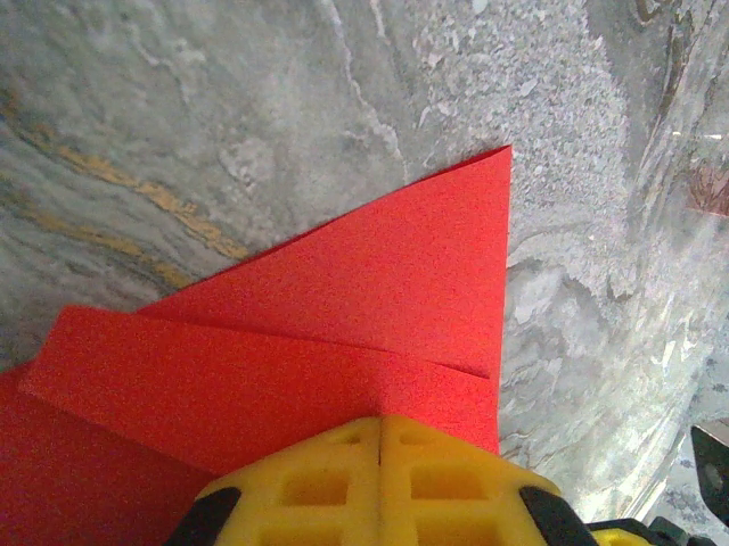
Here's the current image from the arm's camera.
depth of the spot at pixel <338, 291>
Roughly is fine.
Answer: 7 centimetres
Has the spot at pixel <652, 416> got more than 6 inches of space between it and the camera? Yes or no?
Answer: yes
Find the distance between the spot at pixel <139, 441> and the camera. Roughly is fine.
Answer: 6 centimetres
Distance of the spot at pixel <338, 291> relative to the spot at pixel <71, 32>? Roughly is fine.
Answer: 5 centimetres
